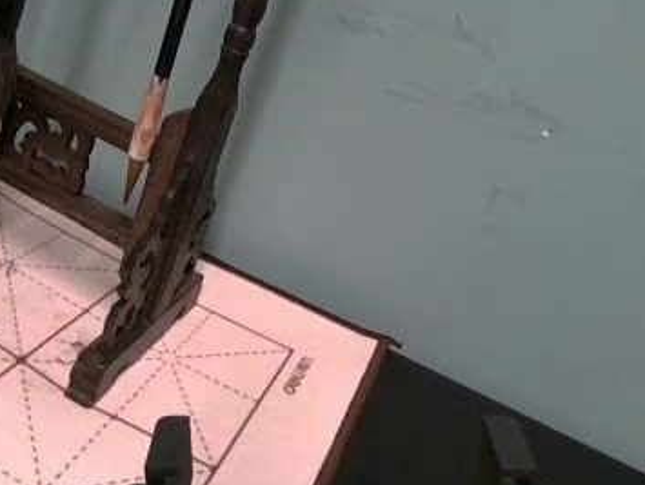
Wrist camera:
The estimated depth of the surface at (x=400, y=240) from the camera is 0.419 m.
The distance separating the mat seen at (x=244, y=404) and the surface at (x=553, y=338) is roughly 0.186 m.
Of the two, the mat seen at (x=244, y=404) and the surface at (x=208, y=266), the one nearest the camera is the mat seen at (x=244, y=404).
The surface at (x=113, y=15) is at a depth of 0.410 m.
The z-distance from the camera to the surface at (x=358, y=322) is 0.445 m.
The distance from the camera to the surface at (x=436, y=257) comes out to 0.417 m.
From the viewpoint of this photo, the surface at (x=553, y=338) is 0.417 m away.
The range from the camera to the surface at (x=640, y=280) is 0.391 m.
